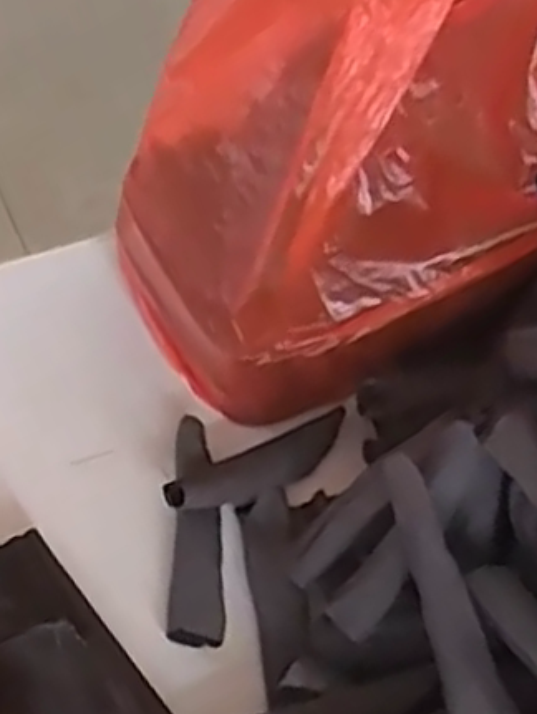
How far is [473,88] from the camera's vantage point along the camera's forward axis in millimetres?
681

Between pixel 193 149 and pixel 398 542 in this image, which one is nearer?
pixel 398 542

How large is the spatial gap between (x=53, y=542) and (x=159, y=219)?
8.77 inches

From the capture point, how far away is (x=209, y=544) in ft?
2.125

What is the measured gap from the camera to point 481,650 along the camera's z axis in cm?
53.3

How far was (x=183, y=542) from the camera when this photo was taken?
639mm

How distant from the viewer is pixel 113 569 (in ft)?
2.045

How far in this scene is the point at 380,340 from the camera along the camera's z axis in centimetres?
67.1

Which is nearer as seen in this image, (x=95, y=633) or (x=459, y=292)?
(x=95, y=633)

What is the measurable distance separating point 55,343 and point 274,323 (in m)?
0.204

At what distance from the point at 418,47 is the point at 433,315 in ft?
0.639

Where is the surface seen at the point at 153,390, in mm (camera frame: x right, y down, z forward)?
(-81, 24, 718)

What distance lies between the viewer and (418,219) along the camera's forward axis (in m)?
0.676

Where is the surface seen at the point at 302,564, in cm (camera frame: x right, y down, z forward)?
(2.1, 12.9, 62.8)

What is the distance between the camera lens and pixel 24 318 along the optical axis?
75.9 centimetres

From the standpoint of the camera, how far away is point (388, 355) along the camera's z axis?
2.283 feet

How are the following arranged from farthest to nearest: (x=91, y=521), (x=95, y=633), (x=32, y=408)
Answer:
1. (x=32, y=408)
2. (x=91, y=521)
3. (x=95, y=633)

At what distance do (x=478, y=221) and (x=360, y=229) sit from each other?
7.5 centimetres

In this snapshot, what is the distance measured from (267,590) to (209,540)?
49 millimetres

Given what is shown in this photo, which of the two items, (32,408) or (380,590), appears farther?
(32,408)

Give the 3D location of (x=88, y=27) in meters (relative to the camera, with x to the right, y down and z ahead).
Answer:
(-0.394, -0.714, 2.277)

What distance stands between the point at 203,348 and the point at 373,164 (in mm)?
159

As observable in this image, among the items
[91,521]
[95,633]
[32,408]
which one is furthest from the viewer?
[32,408]
